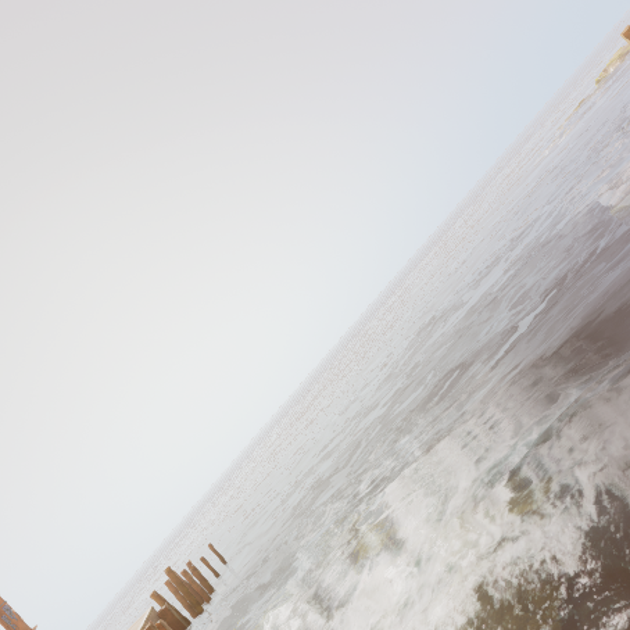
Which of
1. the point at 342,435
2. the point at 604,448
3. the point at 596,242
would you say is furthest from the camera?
the point at 342,435

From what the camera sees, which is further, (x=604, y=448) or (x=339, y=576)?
(x=339, y=576)

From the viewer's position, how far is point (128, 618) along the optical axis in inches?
2398

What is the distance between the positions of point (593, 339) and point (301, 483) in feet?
61.5

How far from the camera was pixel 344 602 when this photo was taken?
8806mm

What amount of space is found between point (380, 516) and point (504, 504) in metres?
5.15

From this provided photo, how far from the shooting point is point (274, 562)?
1653cm

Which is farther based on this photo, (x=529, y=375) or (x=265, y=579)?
(x=265, y=579)

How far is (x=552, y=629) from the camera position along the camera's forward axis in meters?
4.19

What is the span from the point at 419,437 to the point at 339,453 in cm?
938

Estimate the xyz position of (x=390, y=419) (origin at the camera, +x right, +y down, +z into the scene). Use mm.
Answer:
(3011, 4337, 18326)

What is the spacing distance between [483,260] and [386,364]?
9.46 meters

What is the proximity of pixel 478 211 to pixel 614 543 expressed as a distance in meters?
84.2

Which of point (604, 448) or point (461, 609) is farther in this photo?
point (604, 448)

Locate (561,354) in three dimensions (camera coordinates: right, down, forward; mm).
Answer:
(5184, 876, 9903)

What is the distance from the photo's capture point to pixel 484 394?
11.6 metres

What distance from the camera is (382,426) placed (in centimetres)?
1863

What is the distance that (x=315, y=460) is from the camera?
26.6 meters

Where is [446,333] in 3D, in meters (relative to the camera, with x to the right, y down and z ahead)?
(6.28, 0.98, 22.25)

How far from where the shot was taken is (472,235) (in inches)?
2112

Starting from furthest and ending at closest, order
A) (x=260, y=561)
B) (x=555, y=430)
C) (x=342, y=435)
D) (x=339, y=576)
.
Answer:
(x=342, y=435) > (x=260, y=561) > (x=339, y=576) > (x=555, y=430)

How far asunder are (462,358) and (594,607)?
40.4ft

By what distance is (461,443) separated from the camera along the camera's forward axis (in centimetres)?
1015
